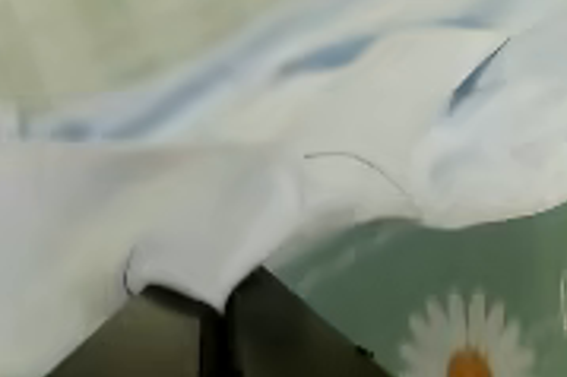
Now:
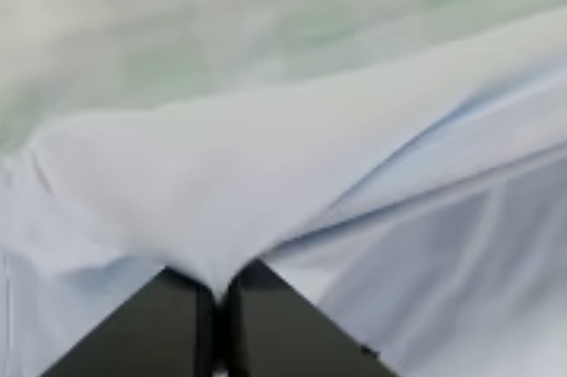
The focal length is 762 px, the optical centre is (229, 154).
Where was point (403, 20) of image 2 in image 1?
[66, 78]
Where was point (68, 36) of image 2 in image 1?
out of view
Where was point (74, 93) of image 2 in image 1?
out of view
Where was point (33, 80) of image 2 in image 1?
out of view
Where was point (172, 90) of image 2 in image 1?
out of view
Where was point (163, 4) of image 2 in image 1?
out of view
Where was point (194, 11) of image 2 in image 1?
out of view
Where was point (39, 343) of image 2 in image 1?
out of view
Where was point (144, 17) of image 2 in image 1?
out of view
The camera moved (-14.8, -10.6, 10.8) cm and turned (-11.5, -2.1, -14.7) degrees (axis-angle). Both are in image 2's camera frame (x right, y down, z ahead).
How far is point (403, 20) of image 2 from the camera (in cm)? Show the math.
Match in image 1: (66, 78)
Lens distortion: small
Without the rotation = (66, 78) rotated by (11.5, 2.1, 14.7) degrees = (133, -117)
Disparity in x = 133 - 403 = -270 px
Pixels from centre = 133 - 229 = -96 px
Depth = (focal length · move right - pixels from centre · move ahead) / disparity = (762 · (-14.8) - (-96) · 10.8) / (-270) = (-11277.6 - (-1036.8)) / (-270) = -10240.8 / (-270) = 37.9 cm
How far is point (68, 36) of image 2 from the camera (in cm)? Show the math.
Match in image 1: out of view, so can't triangulate
Depth by eye ≈ 33.5 cm
